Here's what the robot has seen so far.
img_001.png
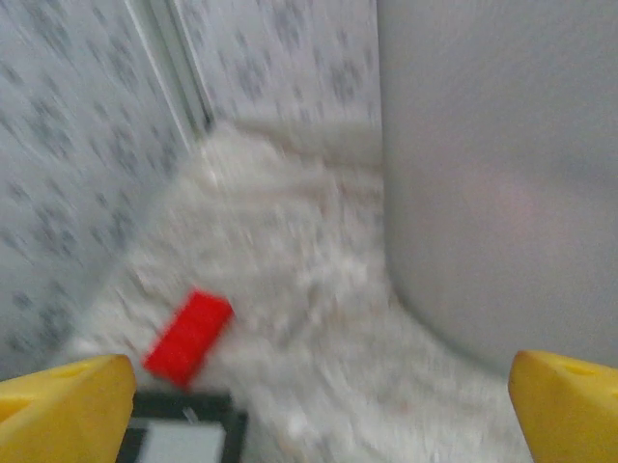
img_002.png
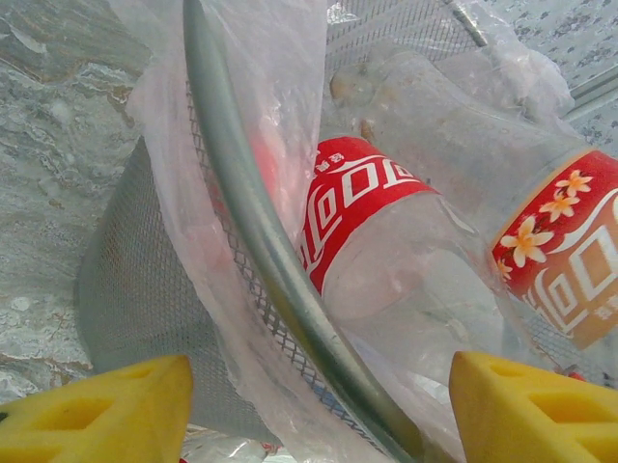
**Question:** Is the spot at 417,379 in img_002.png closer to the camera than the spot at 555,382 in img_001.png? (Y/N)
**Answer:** N

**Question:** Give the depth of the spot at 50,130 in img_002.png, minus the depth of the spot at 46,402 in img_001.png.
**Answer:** 25.3 cm

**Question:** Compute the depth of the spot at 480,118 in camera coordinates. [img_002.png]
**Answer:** roughly 17.0 cm

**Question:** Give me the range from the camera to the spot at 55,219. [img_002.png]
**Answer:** roughly 30.0 cm

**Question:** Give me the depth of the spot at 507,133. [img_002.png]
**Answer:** roughly 15.4 cm

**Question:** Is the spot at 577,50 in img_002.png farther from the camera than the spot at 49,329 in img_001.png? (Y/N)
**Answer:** Y

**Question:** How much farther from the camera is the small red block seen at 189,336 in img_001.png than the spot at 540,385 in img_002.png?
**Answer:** 18.4 cm

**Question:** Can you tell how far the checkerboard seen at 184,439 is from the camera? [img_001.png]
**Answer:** roughly 19.4 cm

